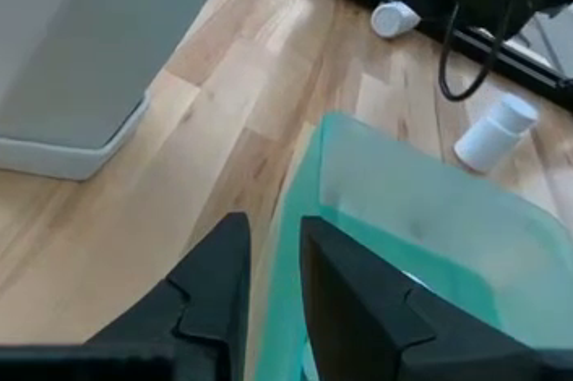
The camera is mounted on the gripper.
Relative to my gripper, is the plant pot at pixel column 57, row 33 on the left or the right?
left
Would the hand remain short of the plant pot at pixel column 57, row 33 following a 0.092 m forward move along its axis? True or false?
true
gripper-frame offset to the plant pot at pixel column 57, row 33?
0.086 m to the left; 0.026 m up; 0.133 m forward
